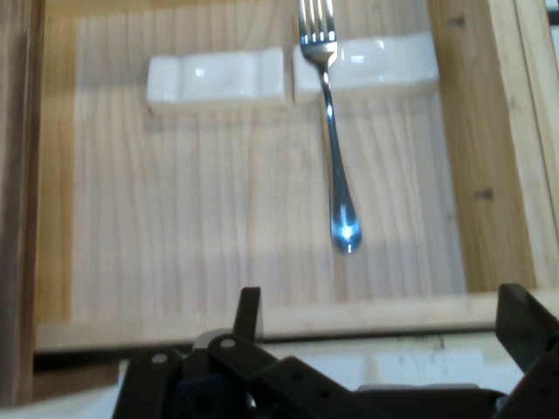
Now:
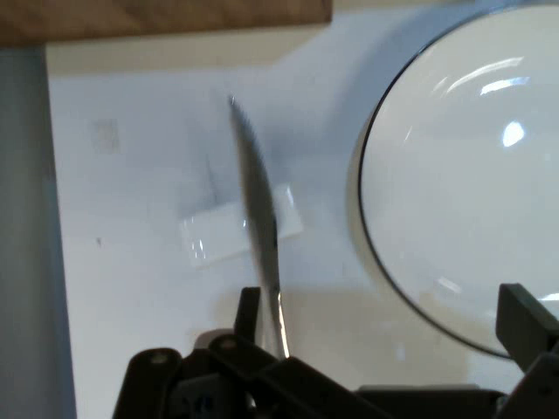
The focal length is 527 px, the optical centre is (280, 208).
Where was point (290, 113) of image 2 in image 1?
out of view
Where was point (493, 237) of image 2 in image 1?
out of view
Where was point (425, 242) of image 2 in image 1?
out of view
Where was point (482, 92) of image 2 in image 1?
out of view
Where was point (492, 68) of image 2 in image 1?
out of view
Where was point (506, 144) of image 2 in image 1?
out of view
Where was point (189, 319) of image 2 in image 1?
out of view
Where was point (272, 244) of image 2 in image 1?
out of view
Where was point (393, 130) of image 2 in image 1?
out of view
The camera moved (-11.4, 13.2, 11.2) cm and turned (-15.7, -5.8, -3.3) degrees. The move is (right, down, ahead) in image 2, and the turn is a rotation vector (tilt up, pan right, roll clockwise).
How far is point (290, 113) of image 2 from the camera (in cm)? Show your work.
Match in image 1: out of view, so can't triangulate
Depth by eye ≈ 31.7 cm
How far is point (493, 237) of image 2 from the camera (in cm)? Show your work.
Match in image 1: out of view, so can't triangulate
Depth by eye ≈ 29.4 cm
